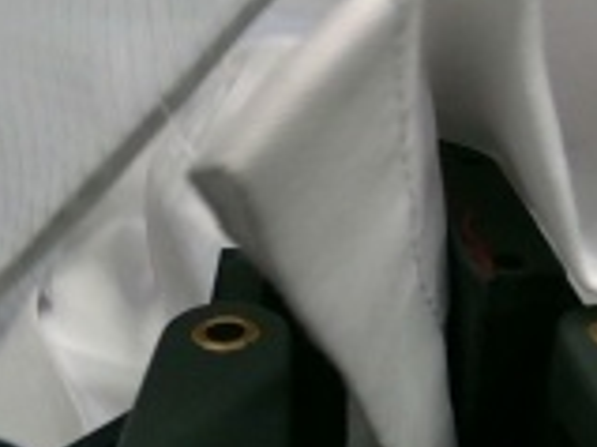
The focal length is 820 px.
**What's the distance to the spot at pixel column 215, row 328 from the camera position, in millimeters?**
76 mm

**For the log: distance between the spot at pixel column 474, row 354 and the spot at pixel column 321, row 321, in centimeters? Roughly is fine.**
2 cm

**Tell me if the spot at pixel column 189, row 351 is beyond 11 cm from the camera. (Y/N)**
N

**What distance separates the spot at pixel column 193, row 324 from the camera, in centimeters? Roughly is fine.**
8 cm

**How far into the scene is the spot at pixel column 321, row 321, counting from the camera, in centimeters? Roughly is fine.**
7 cm

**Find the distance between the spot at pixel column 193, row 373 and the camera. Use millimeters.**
69 mm

